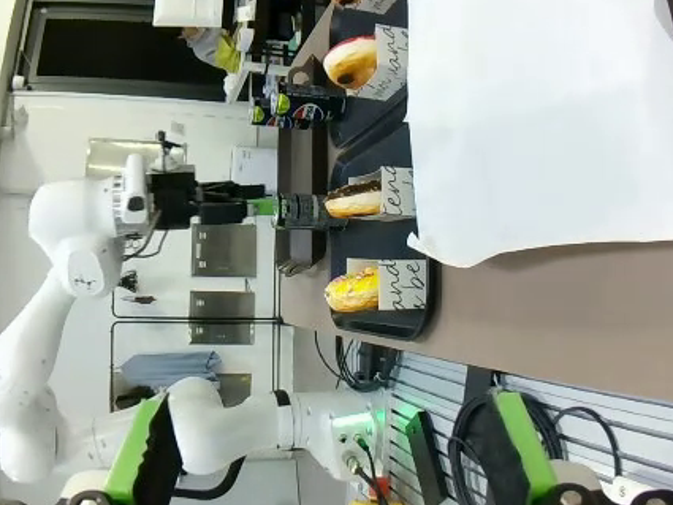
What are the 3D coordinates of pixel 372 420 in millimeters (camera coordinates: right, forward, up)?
(72, 1083, -326)

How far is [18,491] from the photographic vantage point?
277.7 centimetres

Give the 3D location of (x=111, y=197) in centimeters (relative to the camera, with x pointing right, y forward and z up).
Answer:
(-30.4, 73.4, 7.5)

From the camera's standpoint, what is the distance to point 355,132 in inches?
31.92

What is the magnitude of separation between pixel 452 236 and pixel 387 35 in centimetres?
25.5

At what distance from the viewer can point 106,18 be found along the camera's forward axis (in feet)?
10.95

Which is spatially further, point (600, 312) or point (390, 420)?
point (390, 420)

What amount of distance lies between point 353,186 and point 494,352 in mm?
247

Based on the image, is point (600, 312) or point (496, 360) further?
point (496, 360)

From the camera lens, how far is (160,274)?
325.2 centimetres

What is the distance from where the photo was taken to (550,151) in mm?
391

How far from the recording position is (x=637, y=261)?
0.33 meters

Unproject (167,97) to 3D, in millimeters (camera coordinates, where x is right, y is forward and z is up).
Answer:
(-1084, 3483, 997)

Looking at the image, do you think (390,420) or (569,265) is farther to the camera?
(390,420)

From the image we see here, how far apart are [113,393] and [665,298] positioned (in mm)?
3368

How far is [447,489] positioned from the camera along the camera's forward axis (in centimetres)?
83.0

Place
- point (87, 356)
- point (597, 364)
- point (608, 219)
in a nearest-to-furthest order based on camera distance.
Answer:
point (608, 219) → point (597, 364) → point (87, 356)

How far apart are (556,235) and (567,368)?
10.0cm

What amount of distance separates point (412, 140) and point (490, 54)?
0.439 feet

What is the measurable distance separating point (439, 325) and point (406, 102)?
267 mm

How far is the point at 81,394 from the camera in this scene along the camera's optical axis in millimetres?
3142

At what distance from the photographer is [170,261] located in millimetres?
3272

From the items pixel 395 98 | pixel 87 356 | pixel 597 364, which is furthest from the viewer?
pixel 87 356
